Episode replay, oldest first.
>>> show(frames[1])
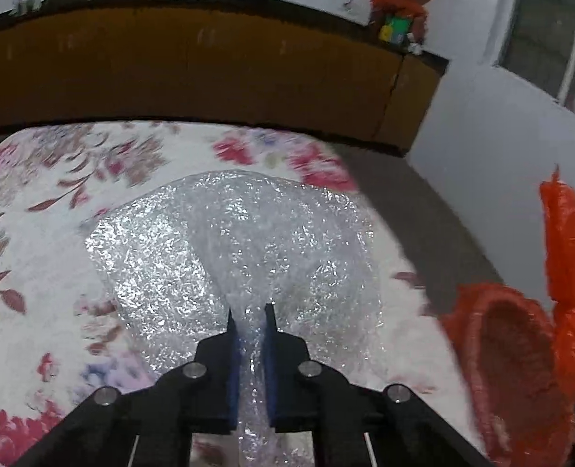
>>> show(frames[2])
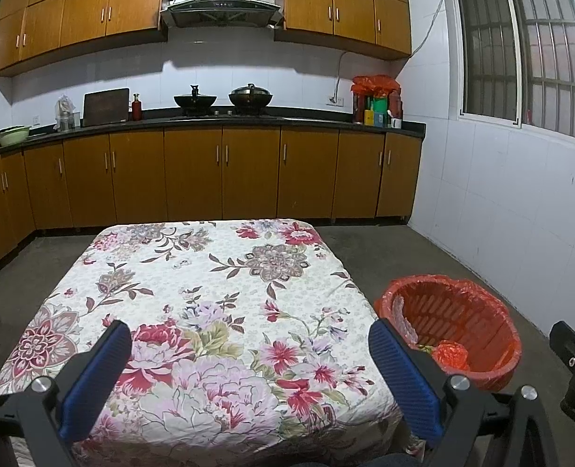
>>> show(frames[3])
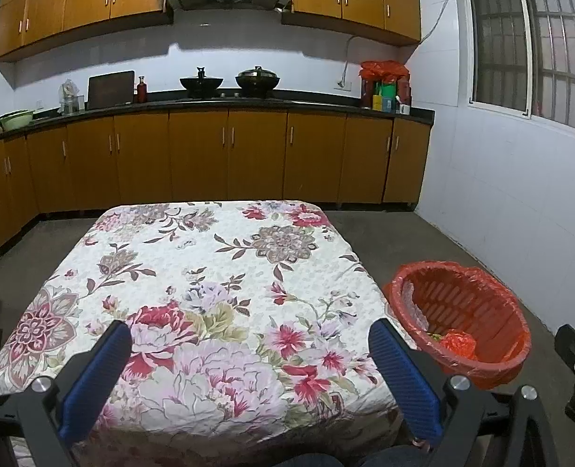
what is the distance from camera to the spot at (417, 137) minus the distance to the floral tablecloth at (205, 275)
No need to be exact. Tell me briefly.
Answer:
Just about 5 ft.
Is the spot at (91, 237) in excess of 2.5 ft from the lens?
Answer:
nope
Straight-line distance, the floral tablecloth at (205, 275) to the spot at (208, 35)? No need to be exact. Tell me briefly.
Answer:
Just about 7 ft.
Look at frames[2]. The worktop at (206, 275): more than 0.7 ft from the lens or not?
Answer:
yep
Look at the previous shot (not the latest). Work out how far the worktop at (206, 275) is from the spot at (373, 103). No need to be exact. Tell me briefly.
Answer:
They're about 8 ft apart.
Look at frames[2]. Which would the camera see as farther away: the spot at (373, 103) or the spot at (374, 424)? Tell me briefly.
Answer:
The farther one is the spot at (373, 103).
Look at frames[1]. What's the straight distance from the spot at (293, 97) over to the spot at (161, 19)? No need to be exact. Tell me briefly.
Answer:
That's roughly 3 ft.
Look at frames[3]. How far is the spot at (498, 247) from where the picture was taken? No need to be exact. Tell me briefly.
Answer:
It's 5 ft away.
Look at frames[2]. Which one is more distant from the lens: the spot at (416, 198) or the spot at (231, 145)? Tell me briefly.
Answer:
The spot at (416, 198) is further.
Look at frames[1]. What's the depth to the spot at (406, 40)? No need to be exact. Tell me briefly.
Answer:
Looks like 5 ft.
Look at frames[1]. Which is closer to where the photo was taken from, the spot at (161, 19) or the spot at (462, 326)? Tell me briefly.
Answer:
The spot at (462, 326), I think.
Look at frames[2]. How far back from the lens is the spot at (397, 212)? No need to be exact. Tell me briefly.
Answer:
That's 7 ft.
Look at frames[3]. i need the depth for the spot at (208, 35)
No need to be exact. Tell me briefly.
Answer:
It's about 6 ft away.
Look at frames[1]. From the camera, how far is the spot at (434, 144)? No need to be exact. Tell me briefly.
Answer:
6 ft.
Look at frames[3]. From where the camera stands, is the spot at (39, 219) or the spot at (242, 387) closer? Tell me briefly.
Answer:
It's the spot at (242, 387).
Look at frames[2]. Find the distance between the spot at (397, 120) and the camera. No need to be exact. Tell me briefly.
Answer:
That's 7 ft.
